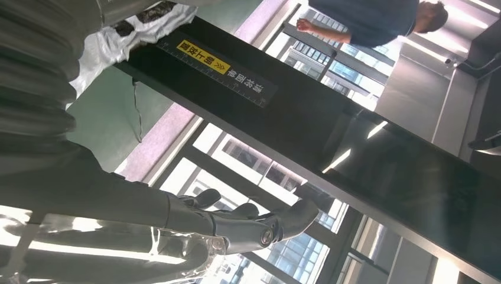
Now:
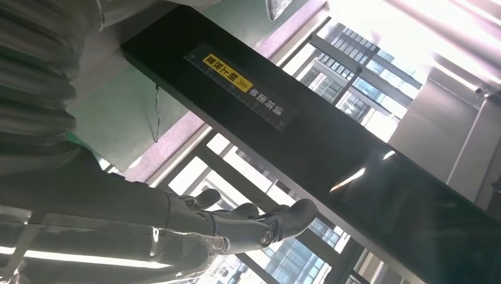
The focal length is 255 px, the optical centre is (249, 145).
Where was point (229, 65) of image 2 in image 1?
[204, 50]
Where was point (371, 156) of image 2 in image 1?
[355, 122]
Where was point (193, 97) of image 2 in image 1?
[171, 84]
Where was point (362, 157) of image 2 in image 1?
[346, 124]
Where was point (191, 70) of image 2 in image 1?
[166, 58]
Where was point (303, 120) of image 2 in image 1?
[284, 95]
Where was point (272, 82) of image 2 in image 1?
[248, 61]
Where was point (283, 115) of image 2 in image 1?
[263, 92]
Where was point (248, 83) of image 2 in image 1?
[225, 64]
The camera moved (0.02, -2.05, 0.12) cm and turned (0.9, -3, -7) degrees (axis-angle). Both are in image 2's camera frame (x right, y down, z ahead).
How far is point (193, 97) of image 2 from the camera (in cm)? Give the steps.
Match in image 1: (171, 84)
Lens distortion: small
Without the rotation = (171, 84) rotated by (-0.9, 3, 7) degrees = (193, 81)
Disparity in y = 81 - 97 = -16 px
Pixels from centre = 81 - 145 = -64 px
Depth = (focal length * move down - pixels from centre * move ahead) / disparity = (255 * (-2.05) - (-64) * 0.12) / (-16) = (-522.75 - (-7.68)) / (-16) = -515.07 / (-16) = 32.2 cm
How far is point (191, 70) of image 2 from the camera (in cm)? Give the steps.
Match in image 1: (166, 58)
Lens distortion: small
Without the rotation = (166, 58) rotated by (-0.9, 3, 7) degrees = (192, 55)
Disparity in y = 55 - 70 = -15 px
Pixels from centre = 55 - 145 = -90 px
Depth = (focal length * move down - pixels from centre * move ahead) / disparity = (255 * (-2.05) - (-90) * 0.12) / (-15) = (-522.75 - (-10.8)) / (-15) = -511.95 / (-15) = 34.1 cm
